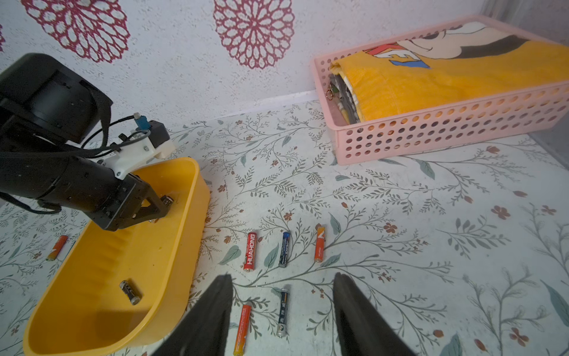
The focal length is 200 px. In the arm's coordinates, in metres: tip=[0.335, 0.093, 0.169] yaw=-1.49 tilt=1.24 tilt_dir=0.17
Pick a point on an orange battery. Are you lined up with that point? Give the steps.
Orange battery: pixel (321, 233)
Where the gripper would land if it went straight down: (319, 338)
Error right in the picture ~ 0.016 m
Error up in the picture ~ 0.103 m
Picture right, in the arm's axes = (cos(yaw), sin(yaw)) = (cos(-1.49), sin(-1.49)) = (0.081, -0.997)
Picture up, in the arm's axes = (-sin(yaw), cos(yaw)) = (0.997, 0.081)
Move = error right * picture right + error up * picture up = 0.016 * (0.081, -0.997) + 0.103 * (0.997, 0.081) = (0.104, -0.008) m
Target = tip + move = (0.335, 0.093) + (0.104, -0.008) = (0.439, 0.085) m
Distance to move = sqrt(0.104**2 + (-0.008)**2) = 0.104 m
Lined up (within 0.02 m)? 0.104 >= 0.02, so no
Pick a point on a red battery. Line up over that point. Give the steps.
Red battery: pixel (252, 238)
Where the gripper would land if it went straight down: (319, 338)
Error right in the picture ~ -0.080 m
Error up in the picture ~ 0.105 m
Picture right, in the arm's axes = (cos(yaw), sin(yaw)) = (cos(-1.49), sin(-1.49)) = (0.081, -0.997)
Picture up, in the arm's axes = (-sin(yaw), cos(yaw)) = (0.997, 0.081)
Move = error right * picture right + error up * picture up = -0.080 * (0.081, -0.997) + 0.105 * (0.997, 0.081) = (0.098, 0.088) m
Target = tip + move = (0.335, 0.093) + (0.098, 0.088) = (0.433, 0.181) m
Distance to move = sqrt(0.098**2 + 0.088**2) = 0.132 m
Lined up before moving (within 0.02 m)? 0.132 >= 0.02, so no
